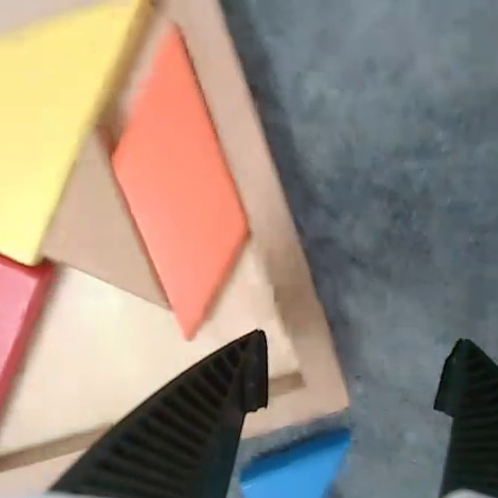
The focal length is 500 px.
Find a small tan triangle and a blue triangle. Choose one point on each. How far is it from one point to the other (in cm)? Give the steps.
Small tan triangle: pixel (92, 238), depth ≈ 12.9 cm
Blue triangle: pixel (287, 482), depth ≈ 14.6 cm
Difference in the image plane ≈ 8.6 cm
Depth difference = 14.6 - 12.9 = 1.7 cm
Straight-line distance = √(difference in the image plane² + depth difference²) = √(8.6² + 1.7²) = 8.8 cm
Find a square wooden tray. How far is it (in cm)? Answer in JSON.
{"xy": [270, 294], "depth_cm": 13.7}
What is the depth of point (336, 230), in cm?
13.0
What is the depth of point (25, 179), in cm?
12.5
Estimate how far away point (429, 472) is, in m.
0.153
